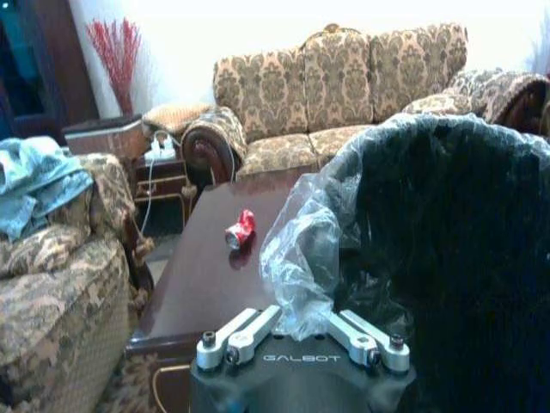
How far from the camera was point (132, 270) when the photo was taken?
1.340 metres

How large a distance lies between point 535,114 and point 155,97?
108.64 inches

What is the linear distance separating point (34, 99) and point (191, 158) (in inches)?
56.27

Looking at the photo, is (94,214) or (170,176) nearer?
(94,214)

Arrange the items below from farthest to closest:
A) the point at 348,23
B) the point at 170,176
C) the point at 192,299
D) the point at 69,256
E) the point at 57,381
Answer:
the point at 348,23 → the point at 170,176 → the point at 69,256 → the point at 57,381 → the point at 192,299

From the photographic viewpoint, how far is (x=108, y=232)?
3.964 ft

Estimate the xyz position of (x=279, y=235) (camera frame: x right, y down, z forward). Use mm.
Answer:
(1, 12, 167)

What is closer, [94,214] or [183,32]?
[94,214]

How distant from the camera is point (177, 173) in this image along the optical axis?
1.853 meters

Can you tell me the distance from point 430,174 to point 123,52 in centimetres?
265.9

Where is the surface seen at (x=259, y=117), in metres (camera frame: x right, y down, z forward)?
(-0.156, -0.539, 2.196)

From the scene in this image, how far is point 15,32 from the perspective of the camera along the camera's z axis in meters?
1.989

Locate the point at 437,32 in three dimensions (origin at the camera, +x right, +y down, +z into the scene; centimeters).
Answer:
(120.1, -99.9, 209.3)

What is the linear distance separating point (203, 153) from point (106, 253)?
2.499ft

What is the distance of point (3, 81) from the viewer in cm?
207.5

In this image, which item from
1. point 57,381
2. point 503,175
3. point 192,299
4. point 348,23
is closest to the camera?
point 503,175

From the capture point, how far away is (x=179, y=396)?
0.721 metres

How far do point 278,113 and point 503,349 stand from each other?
2.096 meters

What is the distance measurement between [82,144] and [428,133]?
7.029ft

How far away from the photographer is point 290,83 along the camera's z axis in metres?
2.175

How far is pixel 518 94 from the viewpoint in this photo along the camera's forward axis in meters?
1.597

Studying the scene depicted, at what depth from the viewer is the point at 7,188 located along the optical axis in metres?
1.025

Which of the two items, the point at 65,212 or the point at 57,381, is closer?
the point at 57,381
